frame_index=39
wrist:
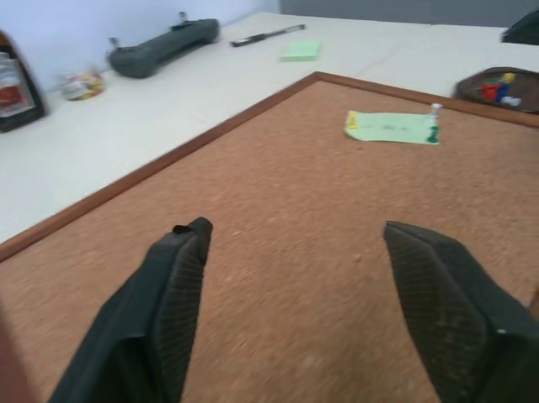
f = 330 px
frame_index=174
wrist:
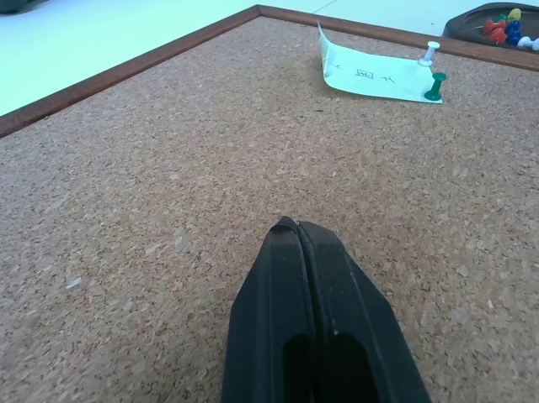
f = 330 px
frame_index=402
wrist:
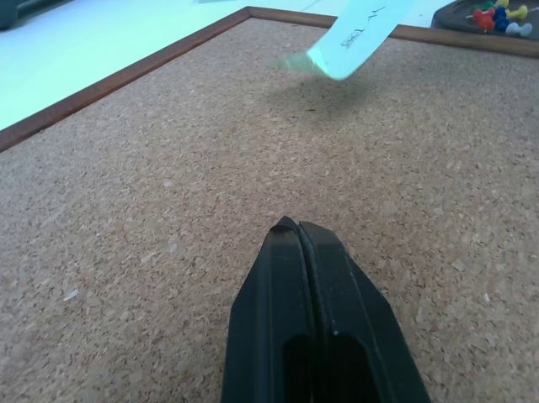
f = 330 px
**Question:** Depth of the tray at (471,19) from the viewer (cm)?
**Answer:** 22.9 centimeters

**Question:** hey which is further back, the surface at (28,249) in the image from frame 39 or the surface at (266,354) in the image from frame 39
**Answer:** the surface at (28,249) in the image from frame 39

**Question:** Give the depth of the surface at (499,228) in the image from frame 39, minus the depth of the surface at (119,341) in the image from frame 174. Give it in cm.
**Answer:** 10.3 centimeters

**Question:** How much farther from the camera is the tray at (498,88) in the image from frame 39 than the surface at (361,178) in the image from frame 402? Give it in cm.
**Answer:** 19.4 centimeters

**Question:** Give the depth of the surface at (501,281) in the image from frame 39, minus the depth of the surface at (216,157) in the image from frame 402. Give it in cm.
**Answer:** 2.2 centimeters

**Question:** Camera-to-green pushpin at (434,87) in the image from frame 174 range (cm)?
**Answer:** 16.4 centimeters

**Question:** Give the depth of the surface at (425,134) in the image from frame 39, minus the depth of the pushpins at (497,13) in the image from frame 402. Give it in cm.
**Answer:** 5.2 centimeters

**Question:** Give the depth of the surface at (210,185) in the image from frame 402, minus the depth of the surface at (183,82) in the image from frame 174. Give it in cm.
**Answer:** -6.2 centimeters

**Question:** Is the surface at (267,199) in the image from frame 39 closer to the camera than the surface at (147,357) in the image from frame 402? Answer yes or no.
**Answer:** no

